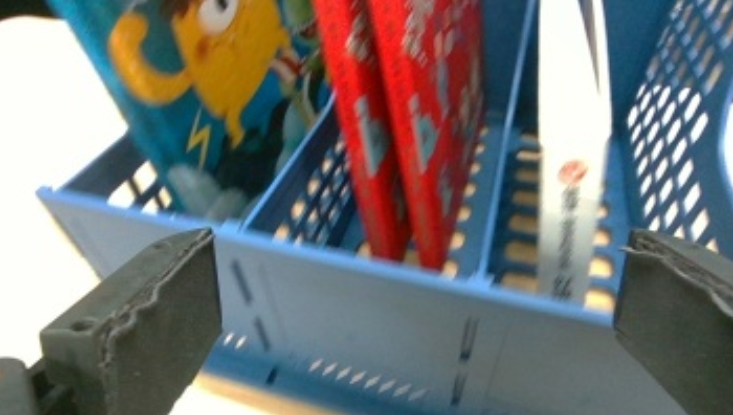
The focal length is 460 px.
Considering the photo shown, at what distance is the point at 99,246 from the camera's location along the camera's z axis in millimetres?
184

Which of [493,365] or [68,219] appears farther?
[68,219]

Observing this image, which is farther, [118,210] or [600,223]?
[600,223]

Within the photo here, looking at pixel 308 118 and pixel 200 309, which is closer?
pixel 200 309

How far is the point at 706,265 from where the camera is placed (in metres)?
0.071

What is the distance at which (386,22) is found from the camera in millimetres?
160

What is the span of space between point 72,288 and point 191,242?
223mm

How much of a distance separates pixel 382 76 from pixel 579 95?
0.289ft

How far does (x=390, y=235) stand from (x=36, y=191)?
0.148 metres

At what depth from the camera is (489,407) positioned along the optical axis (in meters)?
0.167

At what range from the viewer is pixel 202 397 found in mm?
209

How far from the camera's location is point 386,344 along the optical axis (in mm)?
162

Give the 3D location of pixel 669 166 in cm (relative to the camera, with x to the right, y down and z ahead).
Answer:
(15.2, -2.1, 22.3)

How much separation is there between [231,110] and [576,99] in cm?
16.8

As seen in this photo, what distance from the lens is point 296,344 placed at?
18.6cm

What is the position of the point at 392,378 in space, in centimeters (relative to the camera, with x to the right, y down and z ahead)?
(1.0, 6.7, 17.7)

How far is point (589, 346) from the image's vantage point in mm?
126

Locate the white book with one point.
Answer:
[572,145]
